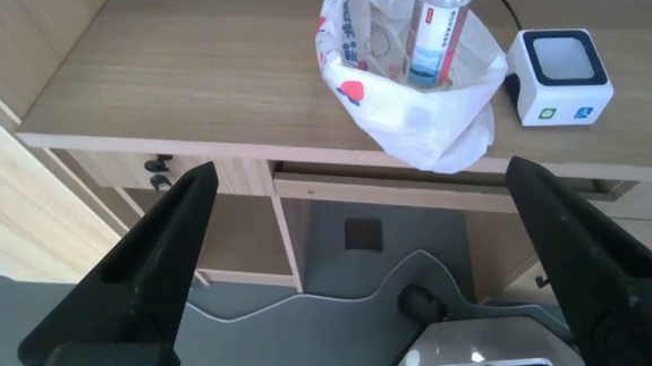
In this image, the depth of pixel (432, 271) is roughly 109.4 cm.
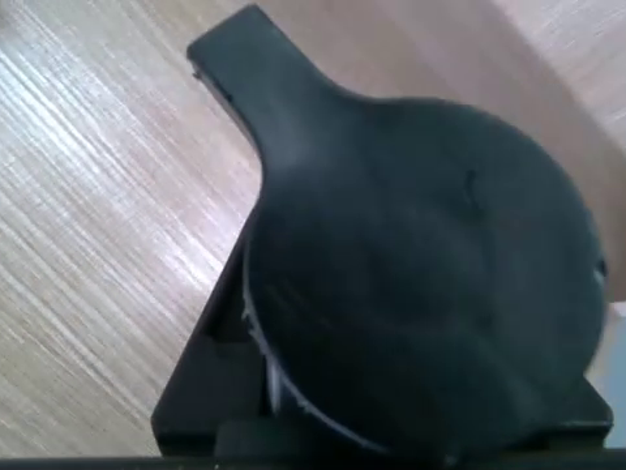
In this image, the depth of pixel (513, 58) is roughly 38.3 cm.
